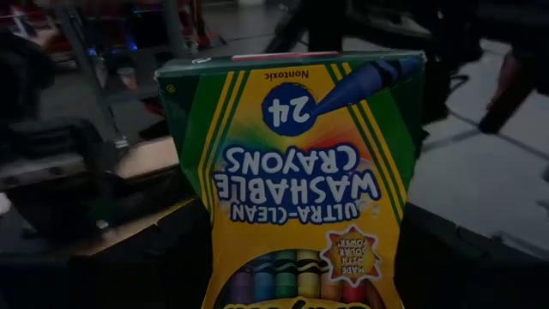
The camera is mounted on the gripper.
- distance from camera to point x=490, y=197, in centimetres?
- Approximately 135.6 centimetres.
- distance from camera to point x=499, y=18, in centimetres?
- Approximately 35.2 centimetres.
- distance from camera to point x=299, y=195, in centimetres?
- Approximately 7.8 centimetres.
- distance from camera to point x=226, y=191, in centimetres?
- Approximately 7.8 centimetres.
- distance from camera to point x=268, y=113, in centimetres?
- Approximately 7.3 centimetres.
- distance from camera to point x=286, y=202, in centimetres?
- Approximately 7.8 centimetres.
